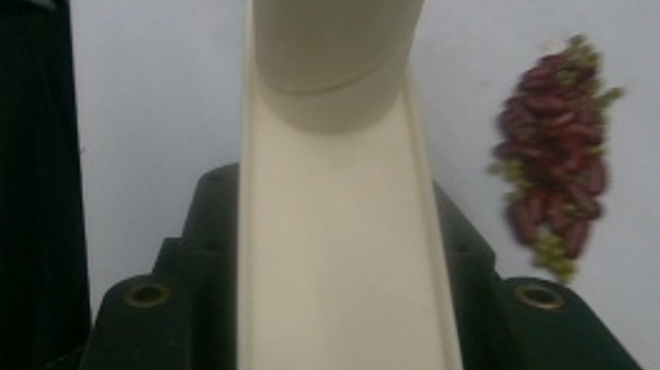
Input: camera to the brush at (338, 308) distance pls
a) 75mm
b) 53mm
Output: a
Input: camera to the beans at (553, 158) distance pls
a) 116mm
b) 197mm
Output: b
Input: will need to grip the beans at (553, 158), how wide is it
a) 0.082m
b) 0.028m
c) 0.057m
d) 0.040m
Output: d
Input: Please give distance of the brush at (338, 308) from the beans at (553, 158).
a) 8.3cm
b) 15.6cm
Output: b
